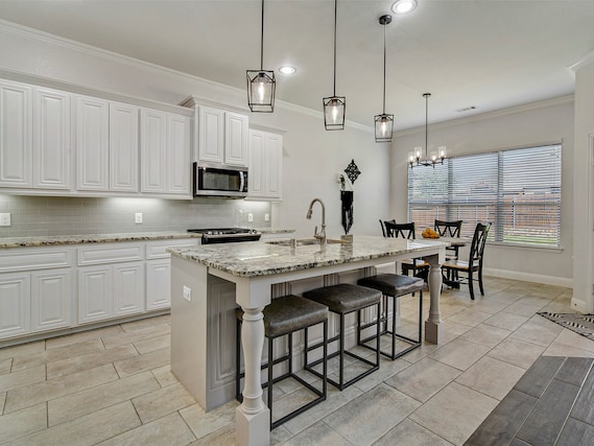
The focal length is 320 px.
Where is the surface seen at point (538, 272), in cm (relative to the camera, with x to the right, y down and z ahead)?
(400, 81, 523)

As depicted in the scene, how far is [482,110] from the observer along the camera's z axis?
5.57 meters

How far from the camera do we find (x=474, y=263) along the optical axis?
4.82 metres

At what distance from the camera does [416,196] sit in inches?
272

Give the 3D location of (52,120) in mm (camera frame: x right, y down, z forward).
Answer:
(-2365, -991, 3059)

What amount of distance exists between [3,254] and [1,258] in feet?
0.12

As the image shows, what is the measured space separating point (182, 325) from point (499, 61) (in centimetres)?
445

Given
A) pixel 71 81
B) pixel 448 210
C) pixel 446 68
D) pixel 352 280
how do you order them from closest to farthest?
pixel 352 280
pixel 71 81
pixel 446 68
pixel 448 210

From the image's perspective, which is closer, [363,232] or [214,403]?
[214,403]

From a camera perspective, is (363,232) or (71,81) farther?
(363,232)

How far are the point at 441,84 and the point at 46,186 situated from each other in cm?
492

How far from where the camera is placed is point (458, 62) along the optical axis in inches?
149

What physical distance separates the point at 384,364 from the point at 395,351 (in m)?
0.23

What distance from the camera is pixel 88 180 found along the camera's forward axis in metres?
3.27

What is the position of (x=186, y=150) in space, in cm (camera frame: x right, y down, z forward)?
(-138, -90, 394)

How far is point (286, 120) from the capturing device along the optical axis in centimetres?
530

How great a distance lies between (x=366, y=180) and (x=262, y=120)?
2849 mm

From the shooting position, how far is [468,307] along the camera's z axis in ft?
13.0

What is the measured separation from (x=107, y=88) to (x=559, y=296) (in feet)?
21.1

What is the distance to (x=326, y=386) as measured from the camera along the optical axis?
2056 mm

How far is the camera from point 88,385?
2217 mm

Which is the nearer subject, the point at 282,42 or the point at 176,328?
the point at 176,328

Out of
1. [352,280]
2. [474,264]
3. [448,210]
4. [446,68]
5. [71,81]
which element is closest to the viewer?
[352,280]
